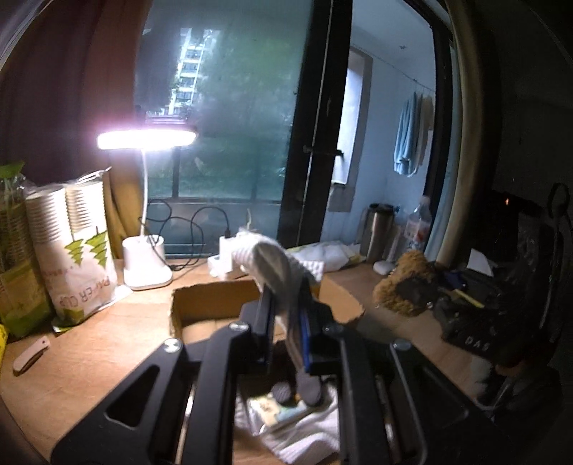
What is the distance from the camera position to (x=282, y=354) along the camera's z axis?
24.3 cm

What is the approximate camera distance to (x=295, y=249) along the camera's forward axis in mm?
590

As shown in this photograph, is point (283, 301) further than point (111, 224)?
No

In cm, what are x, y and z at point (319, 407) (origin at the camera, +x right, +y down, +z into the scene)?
(3.8, 18.9, 17.6)

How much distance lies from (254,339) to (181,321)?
0.921ft

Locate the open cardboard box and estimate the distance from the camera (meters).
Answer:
(201,297), 0.310 meters

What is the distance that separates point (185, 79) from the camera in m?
0.429

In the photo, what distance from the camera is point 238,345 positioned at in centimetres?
7.0

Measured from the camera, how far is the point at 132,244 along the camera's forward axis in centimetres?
36.7

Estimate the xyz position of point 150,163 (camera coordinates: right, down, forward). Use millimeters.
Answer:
(-349, -176, 476)

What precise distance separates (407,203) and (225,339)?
250.3cm

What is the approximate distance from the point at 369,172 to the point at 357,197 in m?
0.344

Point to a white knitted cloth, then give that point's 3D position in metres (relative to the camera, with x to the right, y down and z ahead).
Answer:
(275, 265), at (-0.004, 0.017, 0.108)

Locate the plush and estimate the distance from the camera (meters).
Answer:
[405, 285], 0.171 meters

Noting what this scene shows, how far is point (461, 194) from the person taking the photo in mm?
700

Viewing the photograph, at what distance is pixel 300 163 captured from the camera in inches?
25.75

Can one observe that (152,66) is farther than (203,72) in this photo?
No

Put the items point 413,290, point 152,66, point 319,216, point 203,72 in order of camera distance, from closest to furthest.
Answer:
1. point 413,290
2. point 152,66
3. point 203,72
4. point 319,216

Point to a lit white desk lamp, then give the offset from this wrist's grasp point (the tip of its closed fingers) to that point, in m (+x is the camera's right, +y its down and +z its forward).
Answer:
(147, 139), offset (-0.195, -0.166, 0.120)

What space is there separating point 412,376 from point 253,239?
0.091 m

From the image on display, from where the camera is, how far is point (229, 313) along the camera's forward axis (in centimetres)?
33.6
